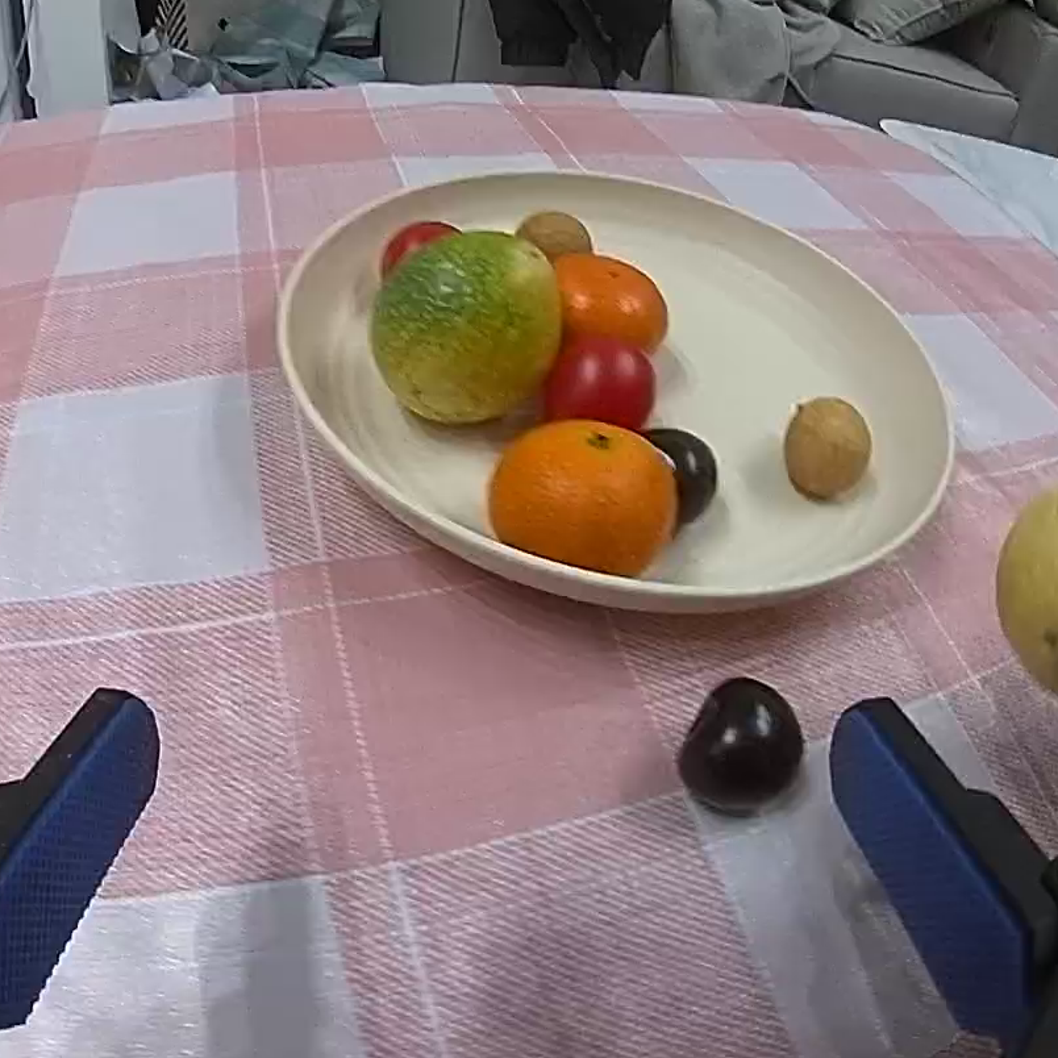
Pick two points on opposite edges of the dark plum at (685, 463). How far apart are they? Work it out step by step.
Real size ≈ 2.2 cm
Endpoints: (672, 428), (704, 513)
Size in pixels = √((704 − 672)² + (513 − 428)²) = 91 px
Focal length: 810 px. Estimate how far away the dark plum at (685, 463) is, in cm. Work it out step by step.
Distance = focal length × real size ÷ size in pixels = 810 × 2.2 ÷ 91 = 19.6 cm
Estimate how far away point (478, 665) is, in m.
0.17
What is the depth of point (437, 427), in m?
0.22
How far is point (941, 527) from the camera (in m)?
0.21
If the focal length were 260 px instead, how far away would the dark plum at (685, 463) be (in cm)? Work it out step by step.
Distance = focal length × real size ÷ size in pixels = 260 × 2.2 ÷ 91 = 6.3 cm
